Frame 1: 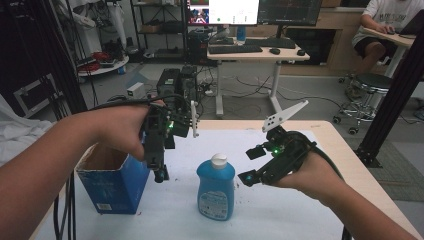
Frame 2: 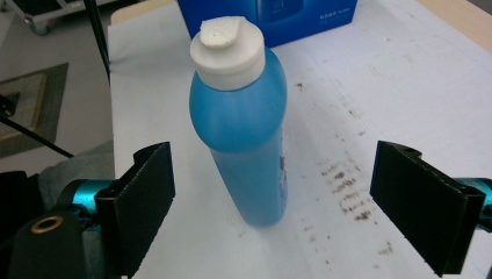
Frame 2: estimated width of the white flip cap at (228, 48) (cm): 3
